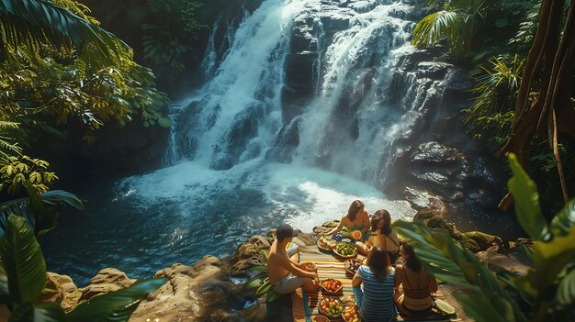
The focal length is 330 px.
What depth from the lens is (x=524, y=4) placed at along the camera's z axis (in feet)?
32.9

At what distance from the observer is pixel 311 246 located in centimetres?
619

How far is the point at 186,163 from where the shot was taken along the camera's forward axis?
14.9 meters

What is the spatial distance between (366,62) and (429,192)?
6491mm

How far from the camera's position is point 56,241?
9609 millimetres

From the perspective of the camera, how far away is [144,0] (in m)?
16.5

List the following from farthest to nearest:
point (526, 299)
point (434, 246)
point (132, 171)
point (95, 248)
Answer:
1. point (132, 171)
2. point (95, 248)
3. point (526, 299)
4. point (434, 246)

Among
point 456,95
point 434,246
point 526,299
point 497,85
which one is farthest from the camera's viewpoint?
point 456,95

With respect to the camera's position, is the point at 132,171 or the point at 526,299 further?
the point at 132,171

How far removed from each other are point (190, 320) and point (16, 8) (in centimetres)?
415

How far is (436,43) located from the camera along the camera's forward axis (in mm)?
12984

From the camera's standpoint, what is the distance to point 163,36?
1648 centimetres

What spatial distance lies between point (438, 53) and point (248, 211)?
30.8ft

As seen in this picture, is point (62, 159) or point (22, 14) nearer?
point (22, 14)

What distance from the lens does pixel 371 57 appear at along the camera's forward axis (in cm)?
1430

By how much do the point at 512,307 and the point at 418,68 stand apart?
41.0ft

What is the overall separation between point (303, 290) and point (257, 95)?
13.3m

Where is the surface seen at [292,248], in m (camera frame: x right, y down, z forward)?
(0.07, 1.26, 4.79)

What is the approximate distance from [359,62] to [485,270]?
551 inches

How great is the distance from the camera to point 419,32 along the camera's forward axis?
628cm

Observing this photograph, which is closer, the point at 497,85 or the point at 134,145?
the point at 497,85

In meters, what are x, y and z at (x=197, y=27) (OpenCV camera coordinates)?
(-4.43, -6.57, 16.20)

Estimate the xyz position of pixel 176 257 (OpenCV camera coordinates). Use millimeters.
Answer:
(-2956, 2576, 8836)
